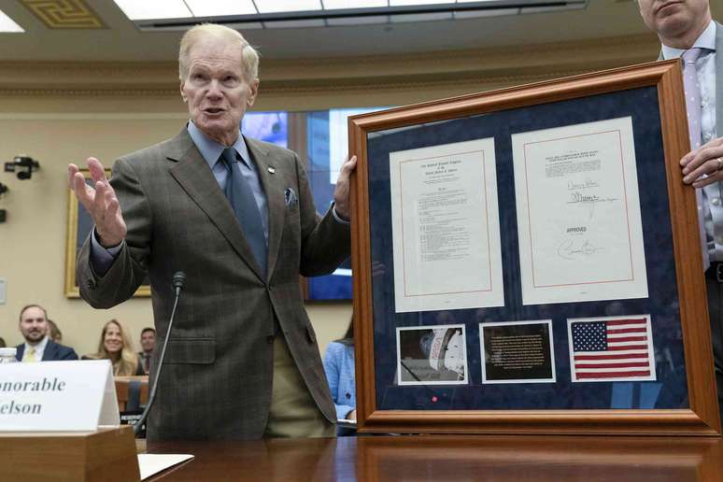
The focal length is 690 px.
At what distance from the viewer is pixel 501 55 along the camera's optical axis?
7641mm

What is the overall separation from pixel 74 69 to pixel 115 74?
1.49 ft

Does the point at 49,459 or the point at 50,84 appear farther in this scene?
the point at 50,84

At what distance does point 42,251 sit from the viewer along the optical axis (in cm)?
780

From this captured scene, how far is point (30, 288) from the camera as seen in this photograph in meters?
7.73

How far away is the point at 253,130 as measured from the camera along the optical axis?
7.87 m

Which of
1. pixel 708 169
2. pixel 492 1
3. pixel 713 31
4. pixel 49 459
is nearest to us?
pixel 49 459

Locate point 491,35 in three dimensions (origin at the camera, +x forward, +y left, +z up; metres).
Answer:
(7.27, -1.37, 2.16)

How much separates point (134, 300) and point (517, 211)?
6963 millimetres

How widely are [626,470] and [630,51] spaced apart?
7376 mm

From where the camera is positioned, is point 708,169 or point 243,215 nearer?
point 708,169

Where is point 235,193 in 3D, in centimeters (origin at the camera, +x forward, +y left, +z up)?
(164, 30, 11)

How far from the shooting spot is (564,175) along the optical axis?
126cm

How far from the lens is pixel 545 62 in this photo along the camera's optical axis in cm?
754

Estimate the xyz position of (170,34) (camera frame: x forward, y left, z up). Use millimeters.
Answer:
(7109, 1970, 2134)

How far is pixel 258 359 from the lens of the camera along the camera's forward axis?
1512mm

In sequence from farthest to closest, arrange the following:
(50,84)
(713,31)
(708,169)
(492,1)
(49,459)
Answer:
(50,84)
(492,1)
(713,31)
(708,169)
(49,459)

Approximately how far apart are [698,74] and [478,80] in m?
6.56

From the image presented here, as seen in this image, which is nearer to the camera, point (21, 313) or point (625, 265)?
point (625, 265)

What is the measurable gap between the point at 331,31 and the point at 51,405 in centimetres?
675

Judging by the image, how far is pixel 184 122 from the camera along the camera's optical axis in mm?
7883

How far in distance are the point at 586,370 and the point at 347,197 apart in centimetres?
67

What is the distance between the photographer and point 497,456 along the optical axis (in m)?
0.96
